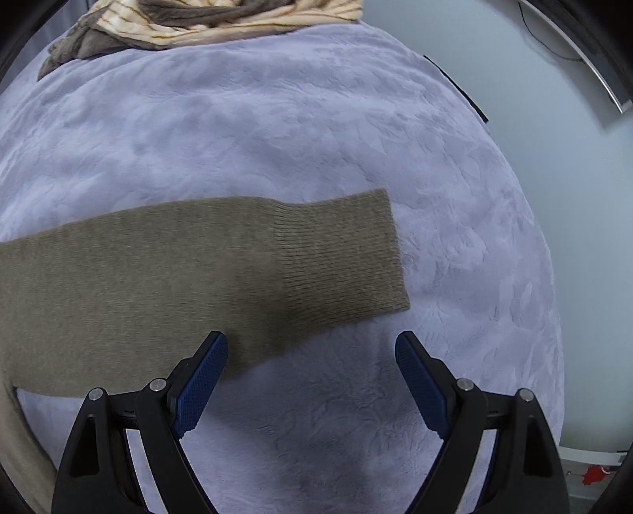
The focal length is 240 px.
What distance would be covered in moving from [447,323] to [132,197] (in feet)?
0.73

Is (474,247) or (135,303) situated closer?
(135,303)

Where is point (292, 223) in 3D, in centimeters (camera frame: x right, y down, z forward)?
(-1.0, -2.6, 13.6)

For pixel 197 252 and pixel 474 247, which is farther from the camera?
pixel 474 247

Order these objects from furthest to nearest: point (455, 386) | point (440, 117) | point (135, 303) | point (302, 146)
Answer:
point (440, 117) → point (302, 146) → point (135, 303) → point (455, 386)

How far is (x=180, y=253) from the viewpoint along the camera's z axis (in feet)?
0.41

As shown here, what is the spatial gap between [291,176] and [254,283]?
0.215ft

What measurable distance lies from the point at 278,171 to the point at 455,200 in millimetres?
126

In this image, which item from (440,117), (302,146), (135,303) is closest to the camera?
(135,303)

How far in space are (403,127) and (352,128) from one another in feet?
0.14

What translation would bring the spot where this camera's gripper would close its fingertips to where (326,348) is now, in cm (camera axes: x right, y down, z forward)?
(0.8, 0.6, 0.1)

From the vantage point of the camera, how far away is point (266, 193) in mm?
136

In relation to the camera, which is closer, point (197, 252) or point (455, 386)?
point (455, 386)

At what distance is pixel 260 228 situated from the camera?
13.4 cm

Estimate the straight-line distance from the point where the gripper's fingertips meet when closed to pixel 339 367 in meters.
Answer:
0.02

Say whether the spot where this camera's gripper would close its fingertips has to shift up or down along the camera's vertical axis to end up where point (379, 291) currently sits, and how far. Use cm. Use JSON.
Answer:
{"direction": "up", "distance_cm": 2.5}

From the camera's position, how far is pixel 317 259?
0.14 meters

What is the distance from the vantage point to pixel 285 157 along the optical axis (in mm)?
136

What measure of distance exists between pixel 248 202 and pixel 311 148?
0.169 ft

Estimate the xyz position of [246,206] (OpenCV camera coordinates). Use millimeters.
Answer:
(-37, -37, 133)

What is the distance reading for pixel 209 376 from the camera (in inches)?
3.56

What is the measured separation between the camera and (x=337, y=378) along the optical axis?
12.9 centimetres

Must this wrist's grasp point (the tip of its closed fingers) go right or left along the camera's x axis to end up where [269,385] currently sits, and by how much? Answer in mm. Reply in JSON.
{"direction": "left", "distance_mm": 24}

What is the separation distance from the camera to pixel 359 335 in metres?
0.13

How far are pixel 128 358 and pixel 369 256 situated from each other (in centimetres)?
15.9

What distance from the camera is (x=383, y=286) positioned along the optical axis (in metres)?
0.14

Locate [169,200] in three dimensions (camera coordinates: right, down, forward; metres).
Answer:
(-0.085, -0.042, 0.126)
